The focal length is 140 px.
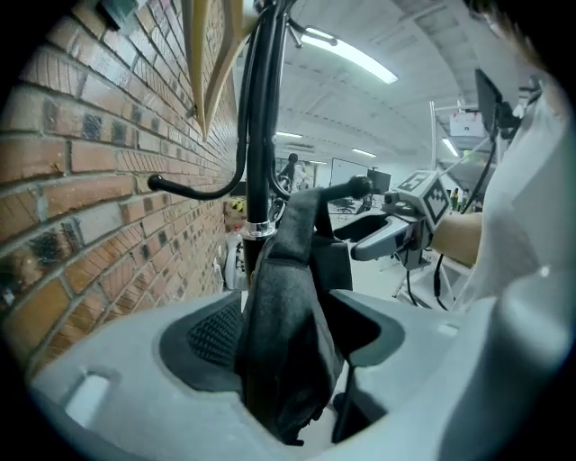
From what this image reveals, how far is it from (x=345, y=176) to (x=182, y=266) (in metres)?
3.40

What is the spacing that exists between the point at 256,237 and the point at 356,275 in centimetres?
187.2

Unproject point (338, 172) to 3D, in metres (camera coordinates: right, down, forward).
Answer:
(1.189, -1.338, 2.934)

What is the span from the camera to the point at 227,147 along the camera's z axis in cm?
155.4

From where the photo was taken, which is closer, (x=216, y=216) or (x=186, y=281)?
(x=186, y=281)

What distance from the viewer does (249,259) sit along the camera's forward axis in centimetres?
20.0

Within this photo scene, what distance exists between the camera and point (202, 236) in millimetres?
774

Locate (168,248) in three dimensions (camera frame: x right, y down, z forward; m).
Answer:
(-0.431, 0.067, 0.397)

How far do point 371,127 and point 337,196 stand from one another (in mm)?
4596

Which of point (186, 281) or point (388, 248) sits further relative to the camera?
point (186, 281)

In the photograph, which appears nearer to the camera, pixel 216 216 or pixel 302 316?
pixel 302 316

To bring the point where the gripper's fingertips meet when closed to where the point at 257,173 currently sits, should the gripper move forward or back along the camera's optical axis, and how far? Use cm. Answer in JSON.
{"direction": "forward", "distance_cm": 5.3}

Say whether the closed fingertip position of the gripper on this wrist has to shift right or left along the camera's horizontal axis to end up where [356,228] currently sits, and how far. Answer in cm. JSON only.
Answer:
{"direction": "right", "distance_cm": 11.0}

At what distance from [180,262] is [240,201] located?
1.20 metres

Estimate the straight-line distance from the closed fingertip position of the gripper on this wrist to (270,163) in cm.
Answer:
14.9

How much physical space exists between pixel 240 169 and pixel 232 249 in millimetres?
1211

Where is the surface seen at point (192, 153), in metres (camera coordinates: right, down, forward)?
(-0.493, -0.391, 0.560)

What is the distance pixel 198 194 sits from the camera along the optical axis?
5.96 inches

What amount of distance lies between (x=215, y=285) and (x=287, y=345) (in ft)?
3.72

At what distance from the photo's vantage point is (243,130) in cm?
14.3

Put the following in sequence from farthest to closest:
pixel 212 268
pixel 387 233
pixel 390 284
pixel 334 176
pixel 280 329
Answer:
pixel 334 176
pixel 390 284
pixel 212 268
pixel 387 233
pixel 280 329

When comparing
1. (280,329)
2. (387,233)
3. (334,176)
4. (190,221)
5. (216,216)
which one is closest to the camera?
(280,329)

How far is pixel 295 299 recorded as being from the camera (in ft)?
0.32

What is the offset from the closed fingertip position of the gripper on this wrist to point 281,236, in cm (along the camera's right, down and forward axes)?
(-1.4, -4.8, 0.2)

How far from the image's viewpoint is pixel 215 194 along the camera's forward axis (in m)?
0.16

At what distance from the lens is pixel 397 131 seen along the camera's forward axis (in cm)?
263.8

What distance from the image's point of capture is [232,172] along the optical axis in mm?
2231
